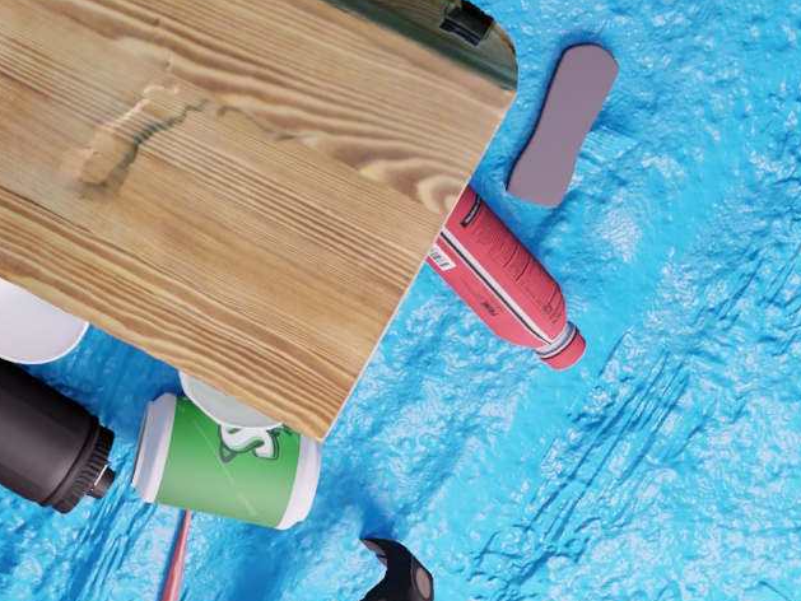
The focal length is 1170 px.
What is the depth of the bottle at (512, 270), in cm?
89.2
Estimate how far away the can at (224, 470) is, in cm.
93.3
